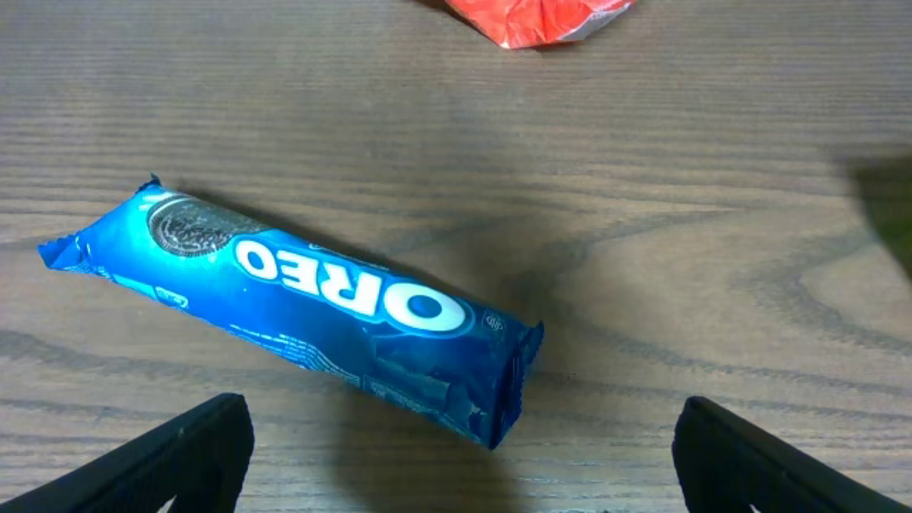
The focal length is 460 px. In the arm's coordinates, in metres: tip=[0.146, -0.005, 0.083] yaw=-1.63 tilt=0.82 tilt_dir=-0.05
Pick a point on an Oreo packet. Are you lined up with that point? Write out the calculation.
Oreo packet: at (429, 349)
Spot straight below the gripper: (457, 425)
Offset right in the image ≈ -0.009 m
Offset up in the image ≈ 0.024 m
Image right, in the arm's axes = (cos(yaw), sin(yaw)) = (cos(-1.63), sin(-1.63)) = (-0.059, -0.998)
Image up, in the arm's axes = (-sin(yaw), cos(yaw)) = (0.998, -0.059)
Move = offset right · image right + offset up · image up = -0.009 · (-0.059, -0.998) + 0.024 · (0.998, -0.059) = (0.024, 0.008) m
New position = tip + move = (0.146, -0.005) + (0.024, 0.008) = (0.170, 0.003) m
Length of the move = √(0.024² + 0.008²) = 0.025 m
Lined up (within 0.02 m)? 0.025 ≥ 0.02, so no
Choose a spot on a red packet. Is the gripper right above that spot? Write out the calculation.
Red packet: at (520, 23)
Spot straight below the gripper: (457, 425)
Offset right in the image ≈ 0.030 m
Offset up in the image ≈ 0.196 m
Image right, in the arm's axes = (cos(yaw), sin(yaw)) = (cos(-1.63), sin(-1.63)) = (-0.059, -0.998)
Image up, in the arm's axes = (-sin(yaw), cos(yaw)) = (0.998, -0.059)
Move = offset right · image right + offset up · image up = 0.030 · (-0.059, -0.998) + 0.196 · (0.998, -0.059) = (0.194, -0.042) m
New position = tip + move = (0.146, -0.005) + (0.194, -0.042) = (0.340, -0.047) m
Length of the move = √(0.194² + (-0.042)²) = 0.198 m
Lined up (within 0.02 m)? 0.198 ≥ 0.02, so no
